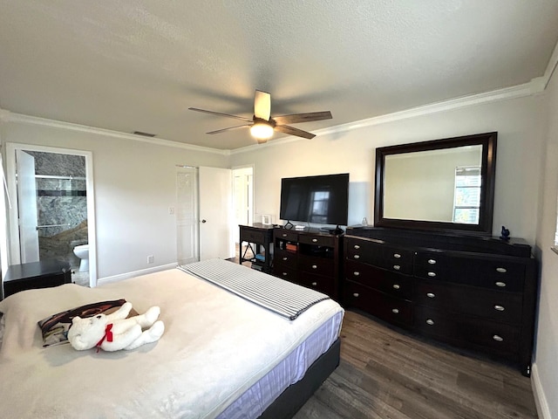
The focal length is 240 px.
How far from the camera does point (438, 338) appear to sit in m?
2.27

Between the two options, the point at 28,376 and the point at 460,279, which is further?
the point at 460,279

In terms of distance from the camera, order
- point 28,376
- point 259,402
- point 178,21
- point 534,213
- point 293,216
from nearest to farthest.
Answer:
point 28,376 → point 259,402 → point 178,21 → point 534,213 → point 293,216

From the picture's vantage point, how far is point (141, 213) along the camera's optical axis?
13.8 ft

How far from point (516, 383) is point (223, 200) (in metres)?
4.87

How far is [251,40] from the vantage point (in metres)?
1.60

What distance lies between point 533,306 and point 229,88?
3.16m

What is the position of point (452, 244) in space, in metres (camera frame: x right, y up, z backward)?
(1.81, -0.37, -2.48)

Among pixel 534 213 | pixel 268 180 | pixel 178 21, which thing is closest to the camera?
pixel 178 21

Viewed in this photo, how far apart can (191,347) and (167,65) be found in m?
2.02

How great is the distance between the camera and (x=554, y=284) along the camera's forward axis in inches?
60.4

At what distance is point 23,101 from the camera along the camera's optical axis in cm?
264

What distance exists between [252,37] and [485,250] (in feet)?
8.91

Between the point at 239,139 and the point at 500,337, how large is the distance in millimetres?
4159

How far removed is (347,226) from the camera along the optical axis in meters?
3.29

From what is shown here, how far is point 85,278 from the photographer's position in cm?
414

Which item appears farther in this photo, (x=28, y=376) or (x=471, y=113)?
(x=471, y=113)

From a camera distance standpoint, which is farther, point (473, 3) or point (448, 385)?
point (448, 385)

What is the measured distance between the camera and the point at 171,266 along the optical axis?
4.60 meters

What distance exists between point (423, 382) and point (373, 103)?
2.66m

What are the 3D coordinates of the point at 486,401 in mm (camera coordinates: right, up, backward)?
(1483, -1365, -1703)

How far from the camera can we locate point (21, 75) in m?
2.05

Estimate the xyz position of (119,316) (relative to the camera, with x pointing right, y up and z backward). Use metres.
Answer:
(-0.89, -0.59, -1.33)
